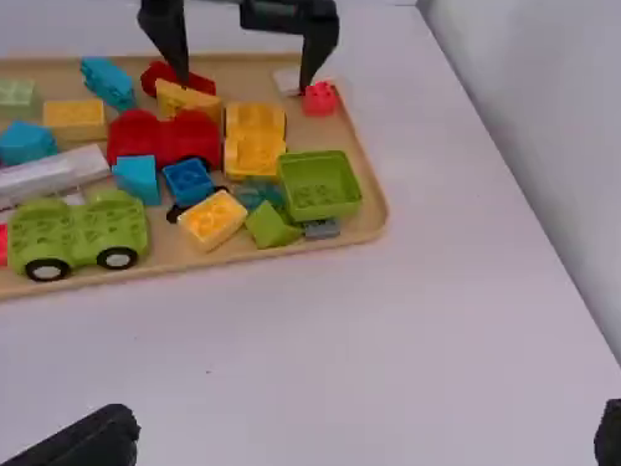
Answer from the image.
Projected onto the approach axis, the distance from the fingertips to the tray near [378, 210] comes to 0.373 meters.
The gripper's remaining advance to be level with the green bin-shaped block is 0.350 meters.
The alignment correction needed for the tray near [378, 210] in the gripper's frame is 0.009 meters to the right and 0.099 meters down.
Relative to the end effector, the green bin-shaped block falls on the left.
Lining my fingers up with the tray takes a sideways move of 0.009 meters to the right.
